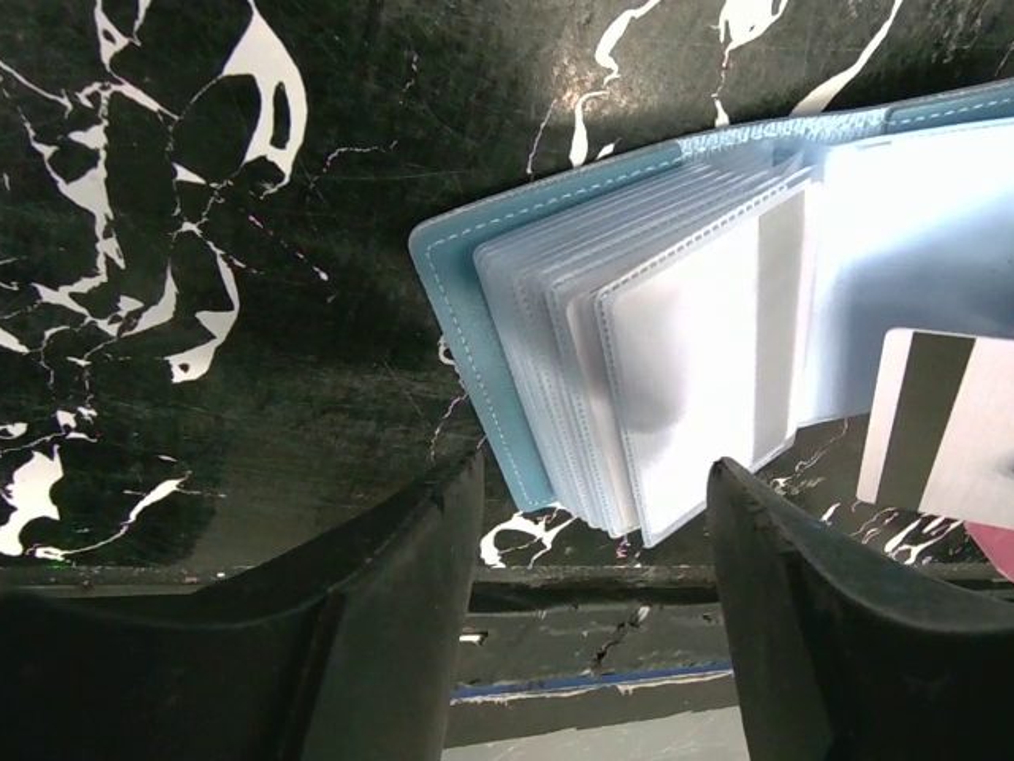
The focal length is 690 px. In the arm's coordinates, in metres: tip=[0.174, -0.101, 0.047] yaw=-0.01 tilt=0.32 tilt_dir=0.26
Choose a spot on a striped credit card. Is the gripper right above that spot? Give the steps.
Striped credit card: at (1006, 435)
Going straight down, the gripper lands at: (579, 438)
Error right in the picture ≈ 0.106 m
Error up in the picture ≈ -0.011 m
Picture right, in the arm's axes = (cos(yaw), sin(yaw)) = (cos(-0.01), sin(-0.01)) = (1.000, -0.010)
Picture up, in the arm's axes = (-sin(yaw), cos(yaw)) = (0.010, 1.000)
Move = error right * picture right + error up * picture up = 0.106 * (1.000, -0.010) + (-0.011) * (0.010, 1.000) = (0.106, -0.012) m
New position = tip + move = (0.174, -0.101) + (0.106, -0.012) = (0.280, -0.113) m
Distance to move = sqrt(0.106^2 + (-0.012)^2) = 0.107 m
Lined up (within 0.02 m)? 0.107 >= 0.02, so no
